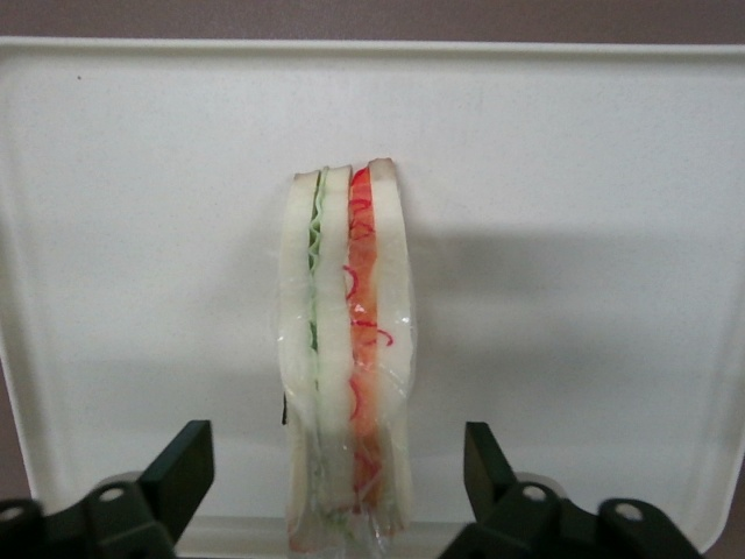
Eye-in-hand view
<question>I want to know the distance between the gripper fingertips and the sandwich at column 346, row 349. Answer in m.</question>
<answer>0.031</answer>
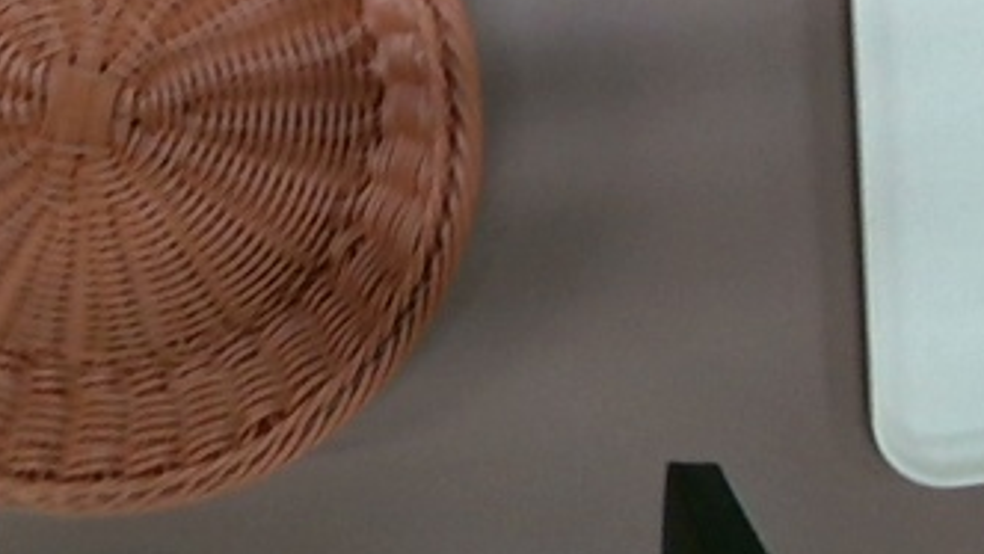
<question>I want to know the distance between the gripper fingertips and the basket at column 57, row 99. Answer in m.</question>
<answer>0.303</answer>
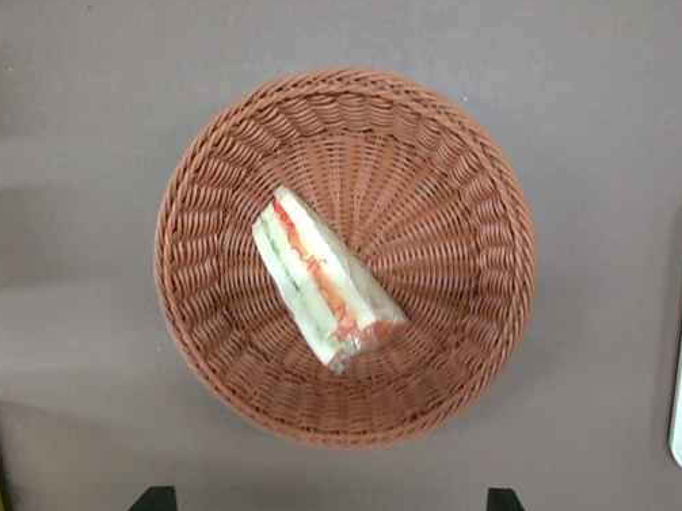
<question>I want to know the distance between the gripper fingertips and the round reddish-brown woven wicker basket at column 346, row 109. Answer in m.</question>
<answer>0.310</answer>
